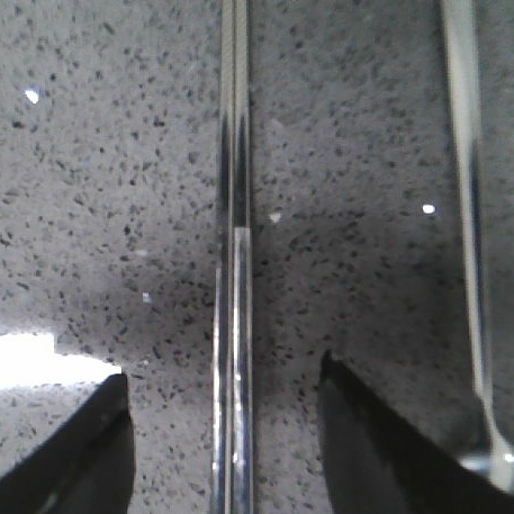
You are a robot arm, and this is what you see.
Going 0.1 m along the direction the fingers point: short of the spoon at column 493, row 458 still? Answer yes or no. no
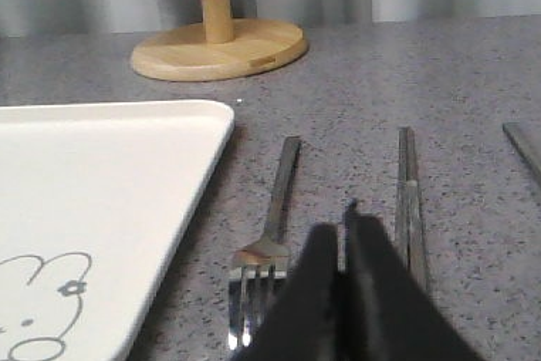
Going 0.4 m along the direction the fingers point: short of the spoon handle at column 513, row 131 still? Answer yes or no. no
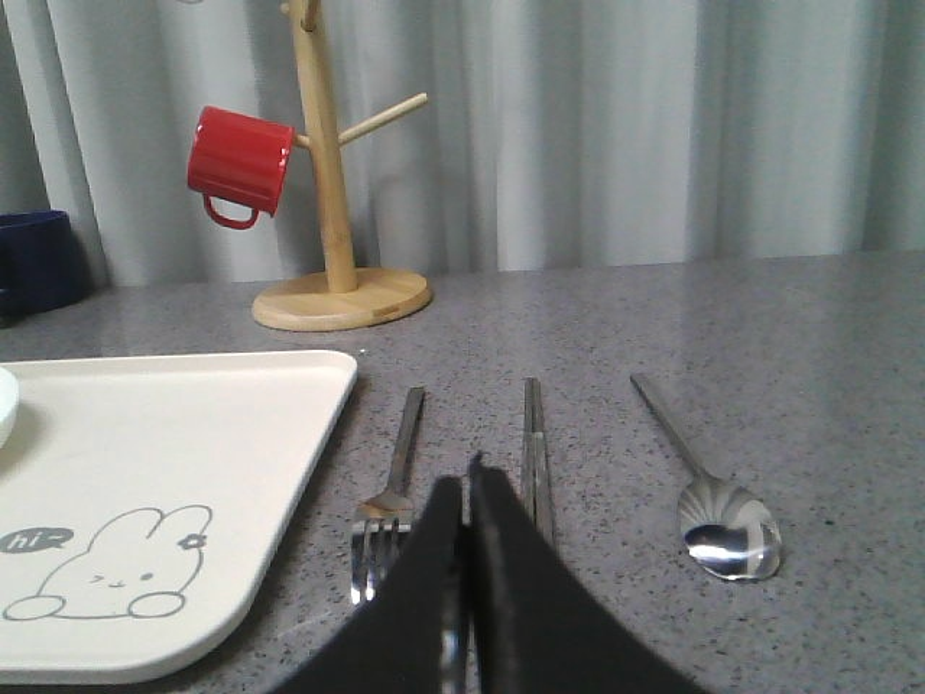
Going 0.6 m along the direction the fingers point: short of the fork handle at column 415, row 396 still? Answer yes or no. no
